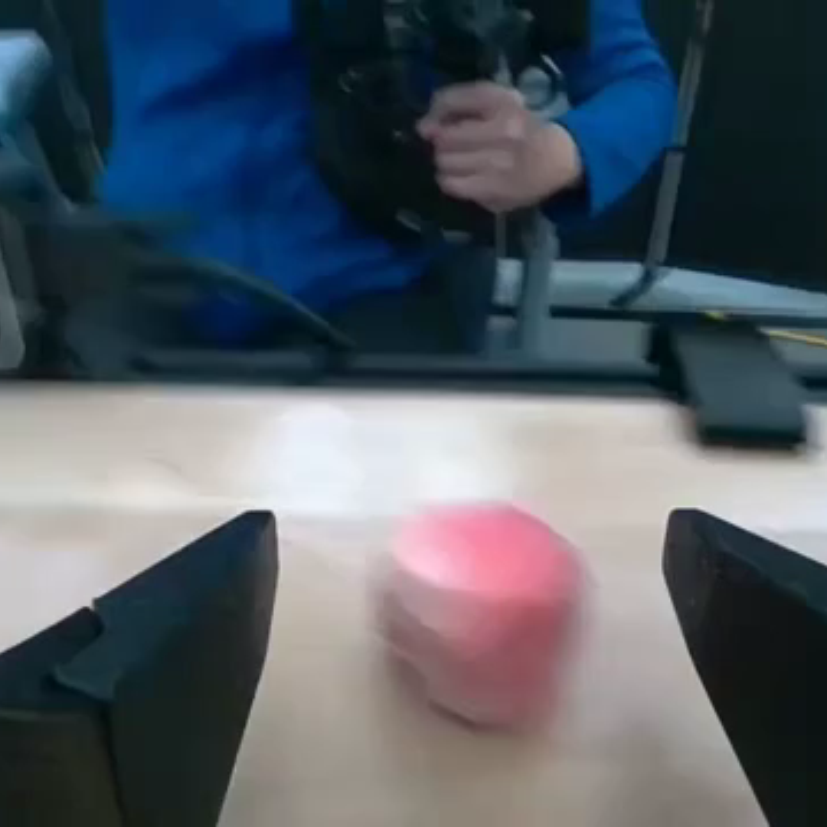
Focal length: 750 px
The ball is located 0.013m from the end effector's fingertips.
